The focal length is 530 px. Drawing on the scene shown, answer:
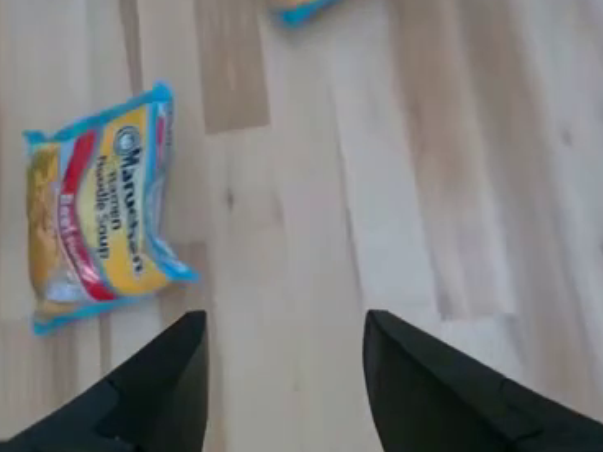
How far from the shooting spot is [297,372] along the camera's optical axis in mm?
335

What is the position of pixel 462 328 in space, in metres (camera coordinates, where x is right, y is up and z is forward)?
(0.096, -0.062, 0.333)

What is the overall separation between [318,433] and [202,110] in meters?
0.231

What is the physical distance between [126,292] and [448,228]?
7.97 inches

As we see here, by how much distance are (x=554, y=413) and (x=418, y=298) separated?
275 millimetres

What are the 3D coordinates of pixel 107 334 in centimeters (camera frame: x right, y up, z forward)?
(-13.3, -7.5, 34.9)

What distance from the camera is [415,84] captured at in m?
0.371

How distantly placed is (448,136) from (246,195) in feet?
0.448

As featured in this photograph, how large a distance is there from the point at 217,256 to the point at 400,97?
6.39 inches

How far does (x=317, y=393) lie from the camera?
33.1 cm

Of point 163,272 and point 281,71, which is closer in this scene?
point 163,272

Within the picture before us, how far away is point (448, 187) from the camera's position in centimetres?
35.4

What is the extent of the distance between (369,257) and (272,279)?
0.063 metres

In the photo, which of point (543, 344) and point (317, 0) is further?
point (317, 0)

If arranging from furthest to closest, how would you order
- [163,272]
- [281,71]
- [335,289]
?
1. [281,71]
2. [335,289]
3. [163,272]

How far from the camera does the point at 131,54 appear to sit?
393mm

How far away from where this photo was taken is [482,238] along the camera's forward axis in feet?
1.131

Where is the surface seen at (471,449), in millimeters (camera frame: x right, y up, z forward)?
(22, -29, 70)

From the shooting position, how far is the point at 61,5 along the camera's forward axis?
40.7cm

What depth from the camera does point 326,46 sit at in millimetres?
382

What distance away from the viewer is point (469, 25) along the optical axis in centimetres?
37.7

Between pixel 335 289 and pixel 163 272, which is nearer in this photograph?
pixel 163 272

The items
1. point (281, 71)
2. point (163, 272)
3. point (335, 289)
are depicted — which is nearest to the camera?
point (163, 272)
